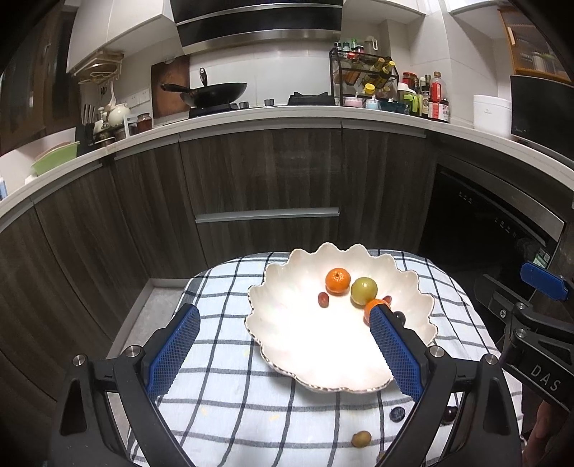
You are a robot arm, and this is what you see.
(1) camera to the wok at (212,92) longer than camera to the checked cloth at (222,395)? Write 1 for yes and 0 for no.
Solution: 1
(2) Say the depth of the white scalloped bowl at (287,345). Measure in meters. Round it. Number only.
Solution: 0.30
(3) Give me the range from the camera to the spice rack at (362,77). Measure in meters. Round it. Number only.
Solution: 0.87
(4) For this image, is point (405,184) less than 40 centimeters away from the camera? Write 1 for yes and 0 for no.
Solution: 0
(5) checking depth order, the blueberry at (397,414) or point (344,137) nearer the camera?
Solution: blueberry at (397,414)
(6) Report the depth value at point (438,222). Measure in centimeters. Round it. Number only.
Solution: 72
